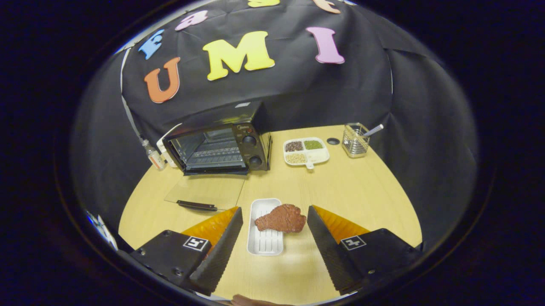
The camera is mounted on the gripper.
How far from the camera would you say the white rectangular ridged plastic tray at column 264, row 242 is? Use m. 0.233 metres
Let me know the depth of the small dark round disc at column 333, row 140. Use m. 0.530 metres
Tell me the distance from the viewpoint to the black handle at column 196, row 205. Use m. 0.293 metres
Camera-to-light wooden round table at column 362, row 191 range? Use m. 0.315 metres
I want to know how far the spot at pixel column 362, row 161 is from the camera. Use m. 0.409 metres
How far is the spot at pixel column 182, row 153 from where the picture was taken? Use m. 0.428 metres
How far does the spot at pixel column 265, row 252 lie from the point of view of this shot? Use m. 0.213 metres
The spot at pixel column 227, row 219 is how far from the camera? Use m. 0.113 metres
